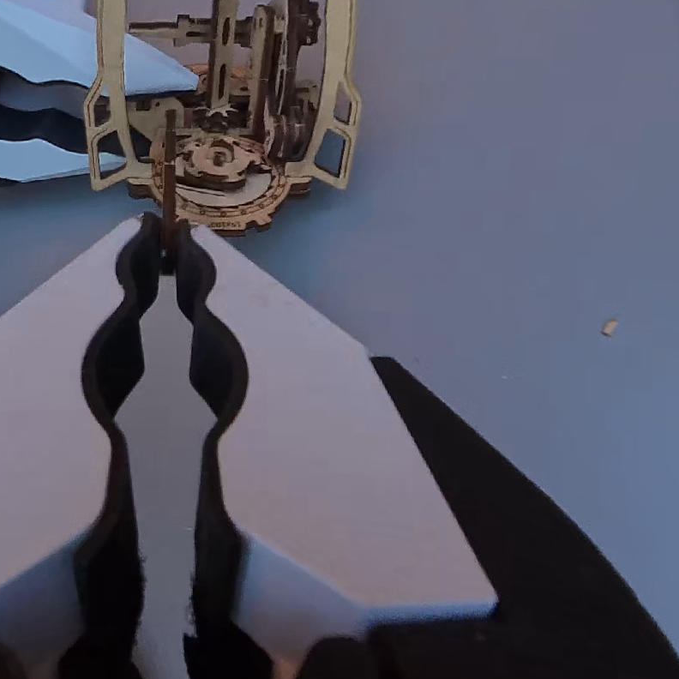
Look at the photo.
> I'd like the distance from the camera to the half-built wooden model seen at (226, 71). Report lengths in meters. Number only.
0.183
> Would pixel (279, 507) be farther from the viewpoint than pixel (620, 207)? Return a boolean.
false
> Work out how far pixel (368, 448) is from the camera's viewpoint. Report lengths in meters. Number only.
0.085
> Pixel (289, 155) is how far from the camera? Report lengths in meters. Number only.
0.193
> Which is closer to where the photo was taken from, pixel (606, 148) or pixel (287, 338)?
pixel (287, 338)
